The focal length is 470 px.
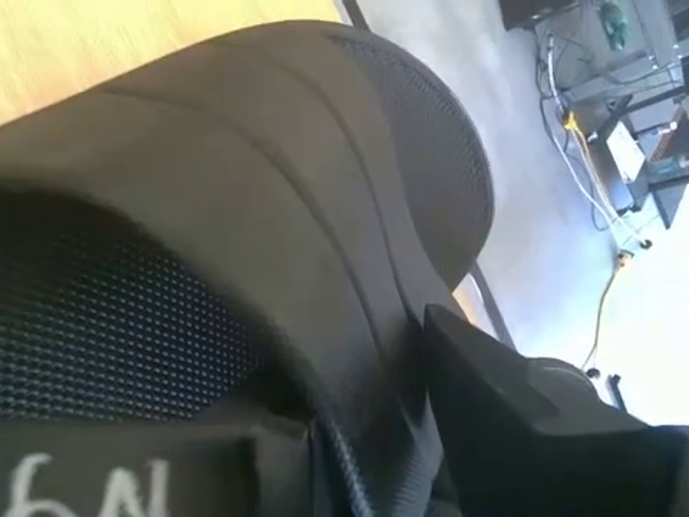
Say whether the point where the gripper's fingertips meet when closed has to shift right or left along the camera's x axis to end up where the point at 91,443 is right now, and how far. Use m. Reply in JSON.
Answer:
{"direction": "left", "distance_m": 0.029}

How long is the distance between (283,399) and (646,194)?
3.65 meters

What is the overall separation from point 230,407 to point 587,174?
3185mm

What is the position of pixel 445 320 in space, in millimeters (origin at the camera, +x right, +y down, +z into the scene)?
(21, 13, 97)

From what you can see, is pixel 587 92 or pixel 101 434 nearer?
pixel 101 434

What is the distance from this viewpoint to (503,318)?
2010 millimetres

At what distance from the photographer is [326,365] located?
2.94 inches

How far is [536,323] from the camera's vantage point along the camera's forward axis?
2178 mm

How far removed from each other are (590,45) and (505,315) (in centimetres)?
188.7

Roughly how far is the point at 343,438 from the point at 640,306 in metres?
3.34

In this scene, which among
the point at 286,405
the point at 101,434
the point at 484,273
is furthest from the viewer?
the point at 484,273

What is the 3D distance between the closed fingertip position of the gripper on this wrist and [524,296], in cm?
221.0

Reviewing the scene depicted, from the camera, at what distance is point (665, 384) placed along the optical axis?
2.85 meters

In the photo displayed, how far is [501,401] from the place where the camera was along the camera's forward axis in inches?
2.57

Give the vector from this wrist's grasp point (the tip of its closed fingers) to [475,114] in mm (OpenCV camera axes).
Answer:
(608, -697, 2085)

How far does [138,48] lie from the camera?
5.34 inches

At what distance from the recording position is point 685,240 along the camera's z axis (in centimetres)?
352.7

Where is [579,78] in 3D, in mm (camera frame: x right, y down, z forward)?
(1445, -1109, 2856)

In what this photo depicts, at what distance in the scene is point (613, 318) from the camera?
2.61m

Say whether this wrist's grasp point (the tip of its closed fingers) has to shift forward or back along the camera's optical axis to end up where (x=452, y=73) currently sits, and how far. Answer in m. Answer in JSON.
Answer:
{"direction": "forward", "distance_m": 2.025}

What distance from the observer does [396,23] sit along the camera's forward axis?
1.94 meters

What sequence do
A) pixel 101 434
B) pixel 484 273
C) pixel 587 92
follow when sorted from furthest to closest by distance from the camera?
pixel 587 92
pixel 484 273
pixel 101 434

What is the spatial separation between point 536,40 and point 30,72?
10.389 feet

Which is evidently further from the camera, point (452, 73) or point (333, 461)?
point (452, 73)

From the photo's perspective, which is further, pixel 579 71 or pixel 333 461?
pixel 579 71

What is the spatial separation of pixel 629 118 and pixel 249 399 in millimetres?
3662

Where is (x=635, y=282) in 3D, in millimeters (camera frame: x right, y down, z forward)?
(1794, 146, 2866)
